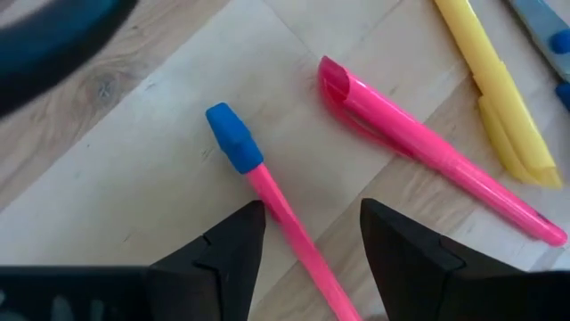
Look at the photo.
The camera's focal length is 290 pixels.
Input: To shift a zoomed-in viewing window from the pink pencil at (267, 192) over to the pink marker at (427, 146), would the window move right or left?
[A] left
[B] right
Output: B
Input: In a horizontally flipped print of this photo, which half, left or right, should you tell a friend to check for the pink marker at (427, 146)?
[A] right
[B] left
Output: B
